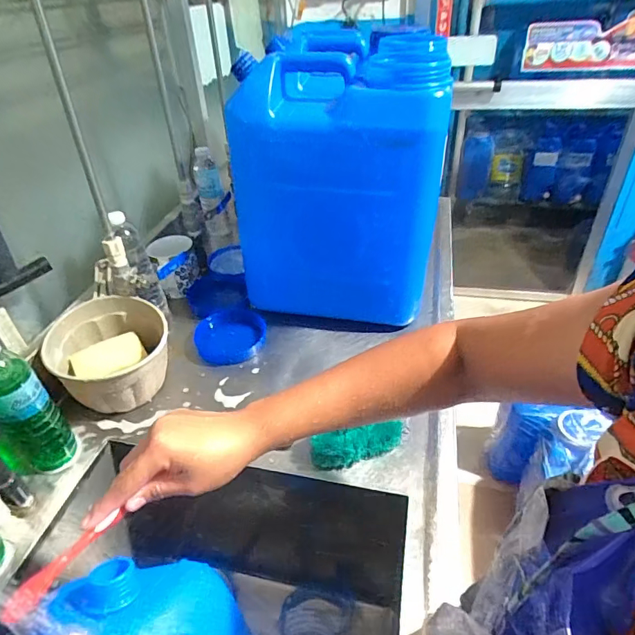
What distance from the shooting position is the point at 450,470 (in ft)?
4.958

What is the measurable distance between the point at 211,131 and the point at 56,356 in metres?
0.730

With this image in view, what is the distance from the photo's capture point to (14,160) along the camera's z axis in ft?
3.302

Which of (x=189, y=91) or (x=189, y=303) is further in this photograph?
(x=189, y=91)

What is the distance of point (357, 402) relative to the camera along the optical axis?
1.332ft

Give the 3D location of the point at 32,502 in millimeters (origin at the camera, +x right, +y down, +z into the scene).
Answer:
(-362, 235, 572)

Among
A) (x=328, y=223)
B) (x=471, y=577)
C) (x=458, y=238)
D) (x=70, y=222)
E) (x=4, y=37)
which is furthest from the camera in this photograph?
(x=458, y=238)

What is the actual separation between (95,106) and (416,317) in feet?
2.431

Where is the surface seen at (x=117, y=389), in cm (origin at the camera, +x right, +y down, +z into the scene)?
(-27.6, 9.9, 62.0)

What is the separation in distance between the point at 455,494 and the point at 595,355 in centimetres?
136.9

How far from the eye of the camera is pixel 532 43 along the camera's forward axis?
5.220ft

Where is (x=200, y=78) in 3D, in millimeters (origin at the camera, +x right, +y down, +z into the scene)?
(-290, -592, 1113)

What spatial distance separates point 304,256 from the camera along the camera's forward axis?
2.408 ft

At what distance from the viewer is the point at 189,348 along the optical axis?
2.559 feet

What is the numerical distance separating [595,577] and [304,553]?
25.39 inches

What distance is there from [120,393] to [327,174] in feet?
1.397

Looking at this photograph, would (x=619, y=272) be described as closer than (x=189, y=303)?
No

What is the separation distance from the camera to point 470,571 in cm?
141.7

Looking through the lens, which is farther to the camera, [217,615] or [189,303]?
[189,303]

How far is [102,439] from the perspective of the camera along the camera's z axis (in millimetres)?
643

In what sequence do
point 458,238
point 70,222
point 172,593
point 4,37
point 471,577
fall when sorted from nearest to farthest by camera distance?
point 172,593, point 4,37, point 70,222, point 471,577, point 458,238

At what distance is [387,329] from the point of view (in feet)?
2.645

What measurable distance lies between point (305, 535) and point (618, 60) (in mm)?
1922
